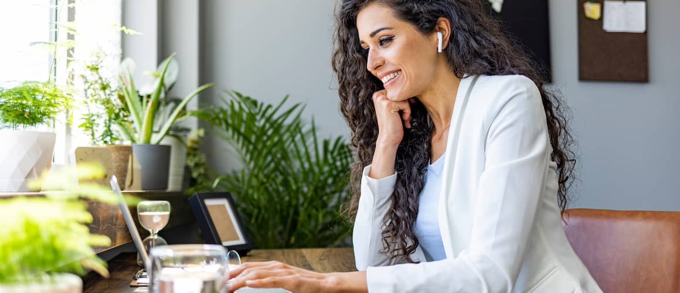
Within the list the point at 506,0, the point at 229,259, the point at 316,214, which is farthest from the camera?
the point at 506,0

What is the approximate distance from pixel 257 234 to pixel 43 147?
1911 mm

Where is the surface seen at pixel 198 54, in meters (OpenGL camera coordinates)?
(-0.71, 0.46, -3.37)

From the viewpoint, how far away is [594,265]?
5.41ft

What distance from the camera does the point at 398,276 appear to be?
48.8 inches

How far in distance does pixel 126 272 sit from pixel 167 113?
1293 mm

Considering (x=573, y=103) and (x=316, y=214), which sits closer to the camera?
(x=316, y=214)

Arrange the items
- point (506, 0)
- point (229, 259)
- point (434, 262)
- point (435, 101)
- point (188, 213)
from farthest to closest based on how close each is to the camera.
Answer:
1. point (506, 0)
2. point (188, 213)
3. point (435, 101)
4. point (229, 259)
5. point (434, 262)

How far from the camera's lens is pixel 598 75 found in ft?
12.9

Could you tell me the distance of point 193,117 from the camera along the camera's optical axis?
3.28 m

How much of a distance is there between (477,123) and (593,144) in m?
2.74

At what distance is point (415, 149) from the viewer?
76.0 inches

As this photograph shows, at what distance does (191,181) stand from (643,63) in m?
2.71

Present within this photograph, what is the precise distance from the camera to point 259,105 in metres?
3.46

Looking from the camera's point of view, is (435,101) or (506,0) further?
(506,0)

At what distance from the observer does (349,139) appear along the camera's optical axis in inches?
141

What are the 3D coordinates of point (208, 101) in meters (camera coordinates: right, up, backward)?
(-0.70, 0.24, -3.54)

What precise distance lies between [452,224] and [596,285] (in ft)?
1.08

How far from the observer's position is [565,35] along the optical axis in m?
3.95

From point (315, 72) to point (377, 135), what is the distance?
1711 millimetres

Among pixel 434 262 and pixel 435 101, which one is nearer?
pixel 434 262

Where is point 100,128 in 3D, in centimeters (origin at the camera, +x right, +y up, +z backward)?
(-85, 6, -237)

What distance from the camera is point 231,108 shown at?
3.26 m
